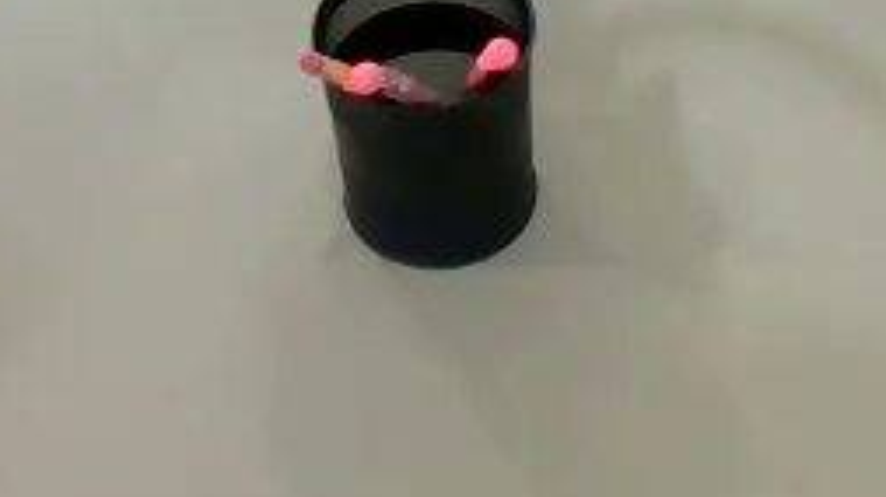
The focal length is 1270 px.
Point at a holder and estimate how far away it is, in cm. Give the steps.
Pixel: (428, 159)
Edges: (331, 110), (531, 106)
Apparent size = sqrt((531 - 331)^2 + (110 - 106)^2) = 200 px
True size ≈ 7.3 cm
Depth = focal length * true size / apparent size = 1270 * 7.3 / 200 = 46.4 cm
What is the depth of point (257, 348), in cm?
50.9
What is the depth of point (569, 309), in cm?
50.5
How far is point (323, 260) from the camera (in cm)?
52.7
